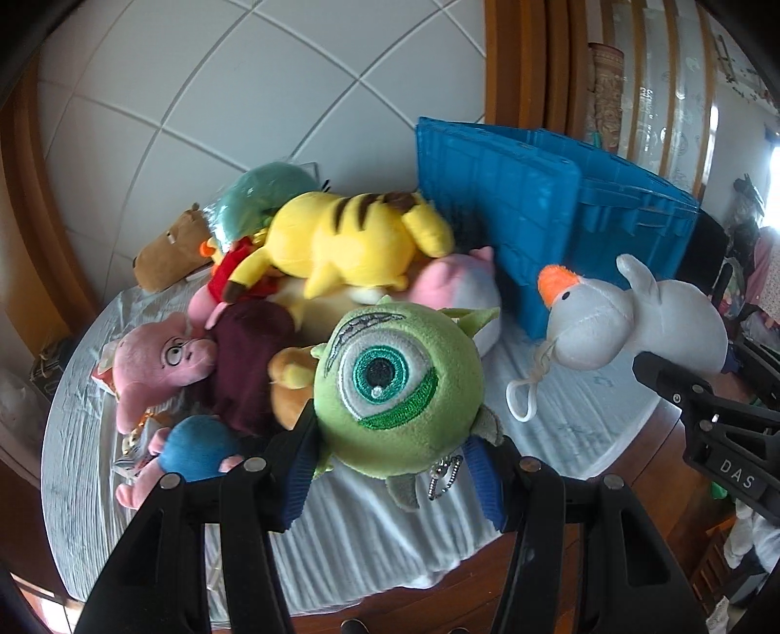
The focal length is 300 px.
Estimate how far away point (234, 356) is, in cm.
33.6
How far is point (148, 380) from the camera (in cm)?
32.2
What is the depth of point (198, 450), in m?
0.26
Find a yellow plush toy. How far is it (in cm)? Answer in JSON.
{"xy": [331, 241], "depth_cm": 33.7}
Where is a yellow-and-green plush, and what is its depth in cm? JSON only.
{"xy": [399, 384], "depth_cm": 9.3}
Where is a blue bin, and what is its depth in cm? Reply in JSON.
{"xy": [545, 196], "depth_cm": 29.0}
